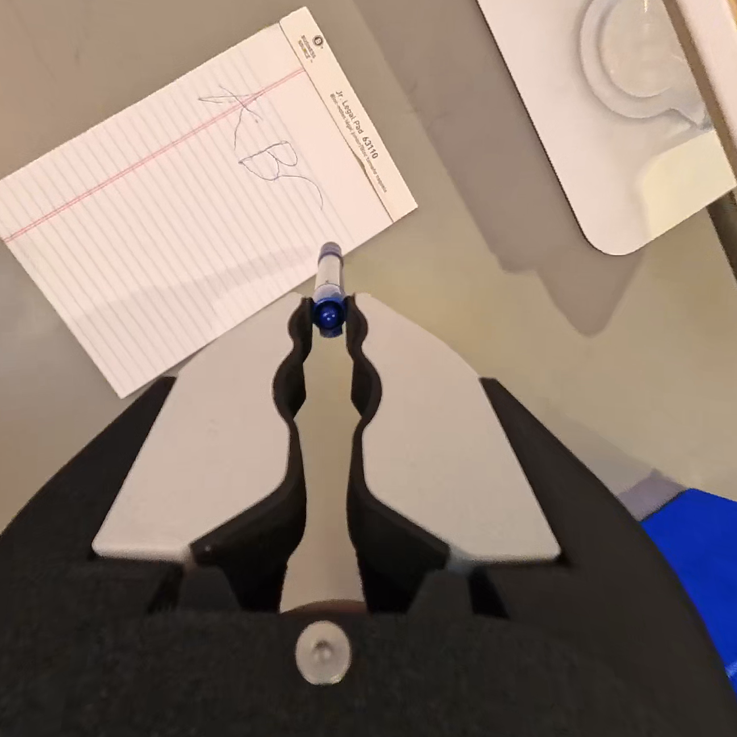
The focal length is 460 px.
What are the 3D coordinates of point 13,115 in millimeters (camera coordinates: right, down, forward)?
(-183, -131, 211)

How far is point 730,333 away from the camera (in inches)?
13.91

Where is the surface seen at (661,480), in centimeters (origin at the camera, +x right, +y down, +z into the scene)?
(20.7, 7.8, 35.6)

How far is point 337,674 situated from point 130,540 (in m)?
0.033

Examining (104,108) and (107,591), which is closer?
(107,591)

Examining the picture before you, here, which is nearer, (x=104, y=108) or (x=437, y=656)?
(x=437, y=656)

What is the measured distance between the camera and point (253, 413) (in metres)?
0.085

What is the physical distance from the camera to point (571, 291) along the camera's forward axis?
314mm

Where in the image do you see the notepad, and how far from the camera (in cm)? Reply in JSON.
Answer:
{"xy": [161, 215], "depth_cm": 23.7}

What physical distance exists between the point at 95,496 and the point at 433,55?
11.70 inches

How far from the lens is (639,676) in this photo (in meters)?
0.057

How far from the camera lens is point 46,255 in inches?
8.82

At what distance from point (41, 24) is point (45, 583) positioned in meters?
0.284

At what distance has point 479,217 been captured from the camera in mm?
289

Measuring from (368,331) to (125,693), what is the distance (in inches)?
3.11

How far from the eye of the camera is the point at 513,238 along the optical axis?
297mm

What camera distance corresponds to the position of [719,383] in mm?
357
